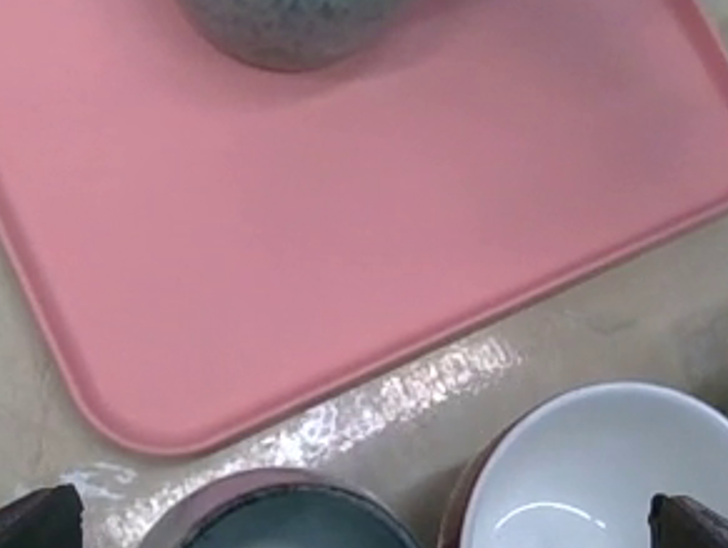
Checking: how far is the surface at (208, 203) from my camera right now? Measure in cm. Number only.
36.9

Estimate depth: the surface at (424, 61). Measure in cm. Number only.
40.6

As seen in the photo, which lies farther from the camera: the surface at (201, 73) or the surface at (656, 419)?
surface at (201, 73)

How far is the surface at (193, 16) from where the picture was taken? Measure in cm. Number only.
37.0

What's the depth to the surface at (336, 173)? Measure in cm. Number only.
38.3

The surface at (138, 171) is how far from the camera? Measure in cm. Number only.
36.7

